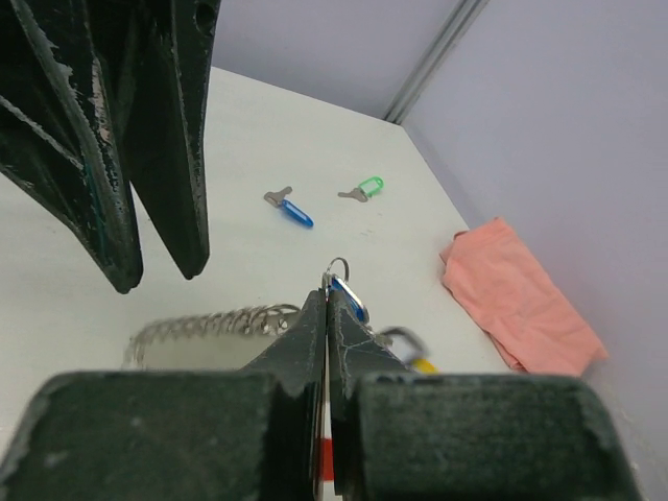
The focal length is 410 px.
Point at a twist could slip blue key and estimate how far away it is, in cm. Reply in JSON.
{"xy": [293, 211], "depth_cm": 48.1}
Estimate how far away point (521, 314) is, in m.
0.529
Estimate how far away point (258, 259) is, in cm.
41.9
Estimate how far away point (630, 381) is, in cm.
51.6
